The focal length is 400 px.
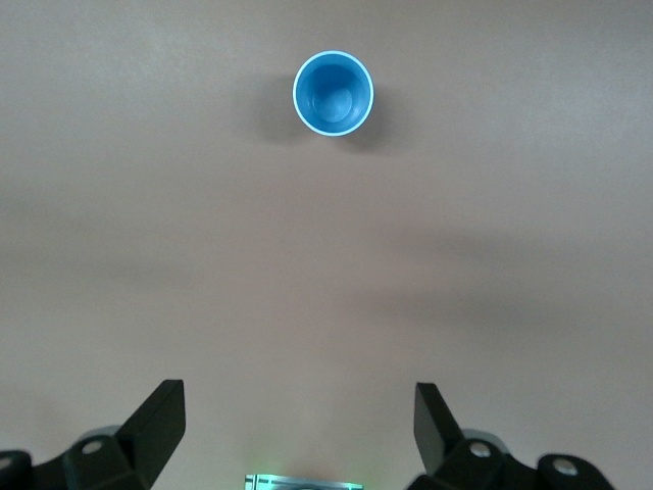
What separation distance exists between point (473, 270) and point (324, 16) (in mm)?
370

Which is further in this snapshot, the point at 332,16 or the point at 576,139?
the point at 576,139

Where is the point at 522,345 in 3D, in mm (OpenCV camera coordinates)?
(283, 144, 572)

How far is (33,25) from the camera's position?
45.2 cm

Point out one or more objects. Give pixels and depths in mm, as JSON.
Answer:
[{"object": "cup", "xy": [333, 93], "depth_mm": 476}]

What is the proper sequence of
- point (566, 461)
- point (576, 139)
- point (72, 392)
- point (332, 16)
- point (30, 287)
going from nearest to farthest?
1. point (566, 461)
2. point (332, 16)
3. point (576, 139)
4. point (30, 287)
5. point (72, 392)

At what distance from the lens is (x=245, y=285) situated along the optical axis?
54.5 cm

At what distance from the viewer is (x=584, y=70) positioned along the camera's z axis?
468 millimetres

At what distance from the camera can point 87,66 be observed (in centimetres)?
46.5

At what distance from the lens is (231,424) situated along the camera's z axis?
2.006ft

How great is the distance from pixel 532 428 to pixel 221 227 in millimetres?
562

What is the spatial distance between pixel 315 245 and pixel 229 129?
0.183 metres

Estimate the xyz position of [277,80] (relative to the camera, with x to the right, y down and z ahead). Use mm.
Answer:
(-62, -199, 471)

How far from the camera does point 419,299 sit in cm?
55.1

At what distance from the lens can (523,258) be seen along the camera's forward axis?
1.754 feet

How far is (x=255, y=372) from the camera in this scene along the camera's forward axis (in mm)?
585

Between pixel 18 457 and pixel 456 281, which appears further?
pixel 456 281

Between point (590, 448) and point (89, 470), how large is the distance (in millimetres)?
758
